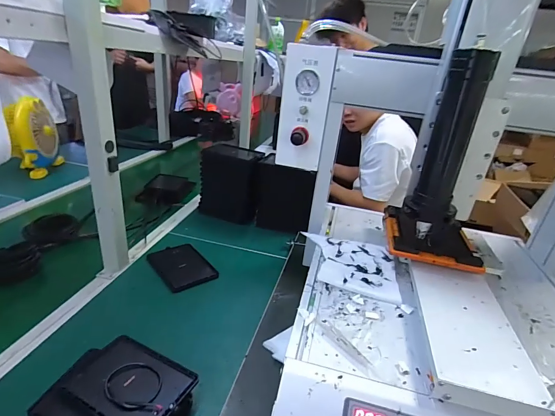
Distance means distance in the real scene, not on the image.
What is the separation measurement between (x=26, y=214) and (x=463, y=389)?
1.244 meters

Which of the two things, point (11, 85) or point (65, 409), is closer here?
point (65, 409)

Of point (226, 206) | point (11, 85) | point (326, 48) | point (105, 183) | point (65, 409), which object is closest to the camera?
point (65, 409)

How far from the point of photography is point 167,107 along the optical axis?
1814 millimetres

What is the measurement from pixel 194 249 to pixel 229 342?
26.8 cm

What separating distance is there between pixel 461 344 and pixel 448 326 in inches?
1.00

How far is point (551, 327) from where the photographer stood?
494 millimetres

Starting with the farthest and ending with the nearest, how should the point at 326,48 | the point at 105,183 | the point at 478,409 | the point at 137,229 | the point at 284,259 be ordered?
the point at 137,229 → the point at 284,259 → the point at 105,183 → the point at 326,48 → the point at 478,409

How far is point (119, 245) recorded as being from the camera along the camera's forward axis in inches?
29.84

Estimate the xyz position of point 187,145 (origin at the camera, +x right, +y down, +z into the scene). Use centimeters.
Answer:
(-58.7, -41.0, 215.2)

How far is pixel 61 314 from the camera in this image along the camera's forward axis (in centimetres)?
62.6

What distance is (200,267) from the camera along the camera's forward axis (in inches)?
32.45

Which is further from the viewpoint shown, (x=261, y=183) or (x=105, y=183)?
(x=261, y=183)

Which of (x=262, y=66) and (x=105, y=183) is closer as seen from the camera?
(x=105, y=183)

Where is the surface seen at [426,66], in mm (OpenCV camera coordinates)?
(255, -242, 564)

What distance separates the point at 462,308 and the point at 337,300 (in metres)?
0.180

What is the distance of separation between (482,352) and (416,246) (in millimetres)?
218

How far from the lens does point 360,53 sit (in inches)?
23.67

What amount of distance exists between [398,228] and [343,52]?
0.346 metres

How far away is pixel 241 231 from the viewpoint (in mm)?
1085

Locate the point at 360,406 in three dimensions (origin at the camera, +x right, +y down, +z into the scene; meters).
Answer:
(0.091, 0.218, 0.349)

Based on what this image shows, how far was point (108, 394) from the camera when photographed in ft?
1.471

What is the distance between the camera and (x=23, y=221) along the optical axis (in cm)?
103.8
